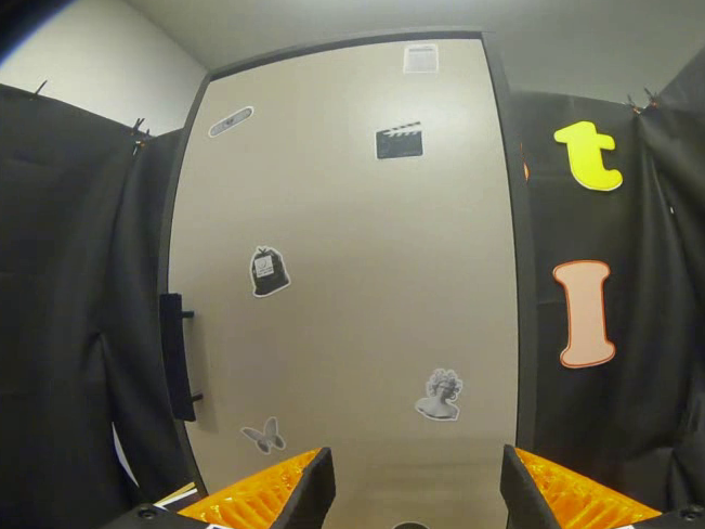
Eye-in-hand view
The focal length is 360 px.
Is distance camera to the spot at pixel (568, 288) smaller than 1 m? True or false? True
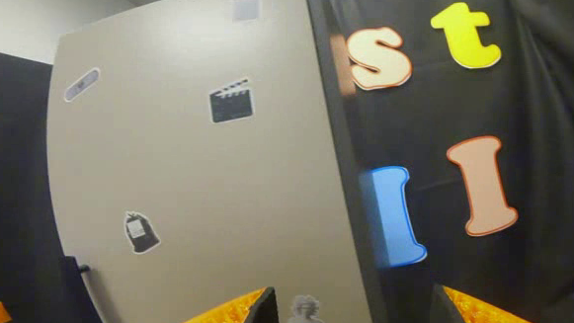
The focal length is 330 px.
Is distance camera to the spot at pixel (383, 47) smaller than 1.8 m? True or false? True
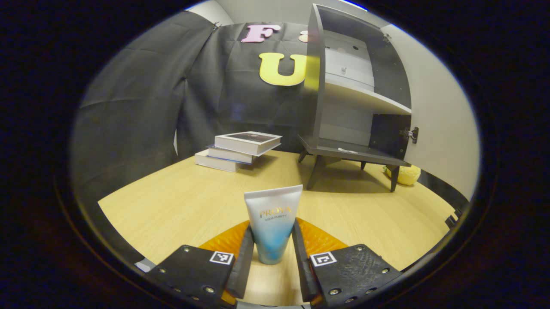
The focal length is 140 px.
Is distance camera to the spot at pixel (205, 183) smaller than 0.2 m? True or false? False
